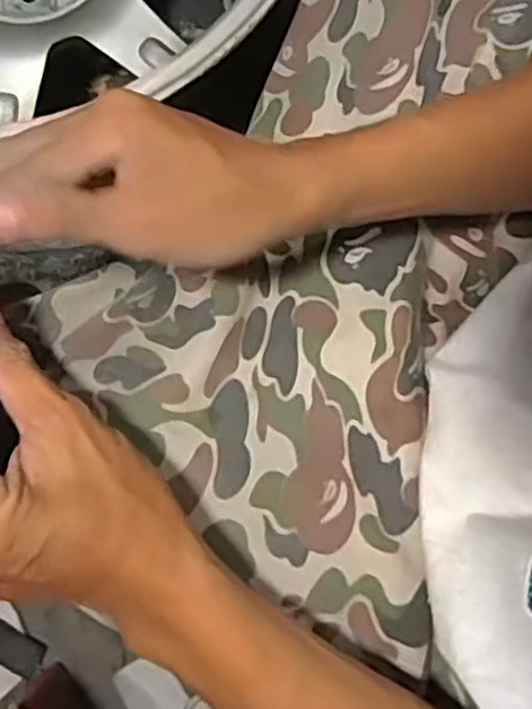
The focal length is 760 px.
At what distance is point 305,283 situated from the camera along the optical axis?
0.43m

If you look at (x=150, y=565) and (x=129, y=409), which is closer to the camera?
(x=150, y=565)

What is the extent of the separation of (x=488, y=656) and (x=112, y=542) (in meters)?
0.16

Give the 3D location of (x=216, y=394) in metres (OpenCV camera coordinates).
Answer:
(-0.026, 0.017, 0.384)

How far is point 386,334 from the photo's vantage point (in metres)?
0.42

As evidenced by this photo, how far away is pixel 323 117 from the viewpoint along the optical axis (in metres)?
0.44

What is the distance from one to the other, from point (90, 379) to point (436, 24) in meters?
0.28

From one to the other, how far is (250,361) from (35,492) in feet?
0.49

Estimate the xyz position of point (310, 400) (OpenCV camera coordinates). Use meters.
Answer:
(0.021, 0.020, 0.412)

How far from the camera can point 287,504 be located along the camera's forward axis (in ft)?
1.25

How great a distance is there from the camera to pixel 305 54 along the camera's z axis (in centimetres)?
44.6

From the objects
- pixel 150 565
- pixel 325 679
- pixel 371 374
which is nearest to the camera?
pixel 150 565

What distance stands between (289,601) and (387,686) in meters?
0.05

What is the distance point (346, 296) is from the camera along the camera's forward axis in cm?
43.2

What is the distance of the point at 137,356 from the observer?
378mm

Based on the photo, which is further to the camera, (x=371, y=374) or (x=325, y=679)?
(x=371, y=374)

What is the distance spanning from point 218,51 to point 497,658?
1.054 ft

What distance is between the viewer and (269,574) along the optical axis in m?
0.38

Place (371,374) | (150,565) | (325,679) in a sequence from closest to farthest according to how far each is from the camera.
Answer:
(150,565) < (325,679) < (371,374)

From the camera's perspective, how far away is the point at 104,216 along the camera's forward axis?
0.923 ft

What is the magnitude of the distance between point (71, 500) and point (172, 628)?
0.07 meters

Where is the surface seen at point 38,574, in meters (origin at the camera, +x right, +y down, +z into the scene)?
(-0.082, 0.075, 0.284)
